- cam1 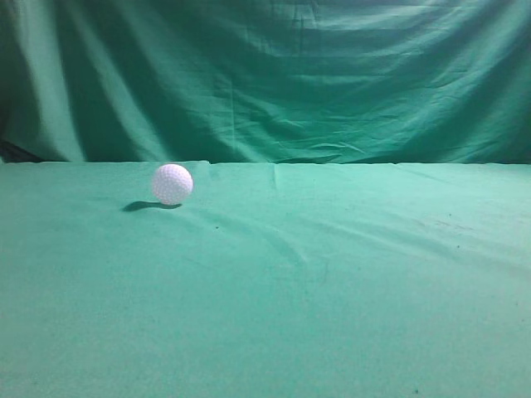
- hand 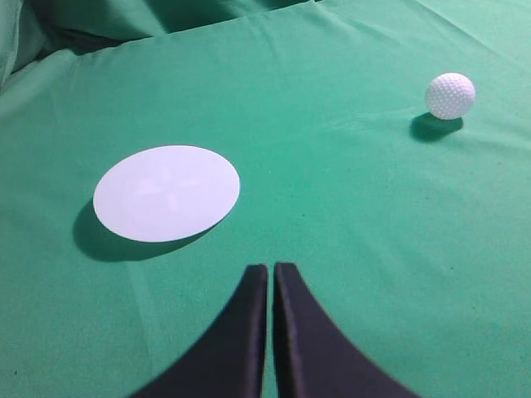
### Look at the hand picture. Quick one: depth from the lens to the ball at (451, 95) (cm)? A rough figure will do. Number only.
35

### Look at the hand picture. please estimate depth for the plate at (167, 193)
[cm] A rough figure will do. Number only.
35

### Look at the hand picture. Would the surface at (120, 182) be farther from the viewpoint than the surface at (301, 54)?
no

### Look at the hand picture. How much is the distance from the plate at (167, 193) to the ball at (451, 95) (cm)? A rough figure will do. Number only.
25

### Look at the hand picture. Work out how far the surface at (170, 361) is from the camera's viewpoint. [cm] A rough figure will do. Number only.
24

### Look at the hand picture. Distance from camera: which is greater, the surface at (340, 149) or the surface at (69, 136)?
surface at (69, 136)

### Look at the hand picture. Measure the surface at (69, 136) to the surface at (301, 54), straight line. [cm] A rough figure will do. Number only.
29

